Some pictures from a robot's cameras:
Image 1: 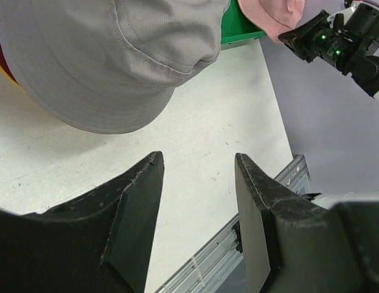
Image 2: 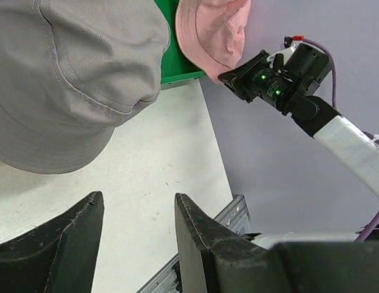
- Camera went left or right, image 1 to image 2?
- right
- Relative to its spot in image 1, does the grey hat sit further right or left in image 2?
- left
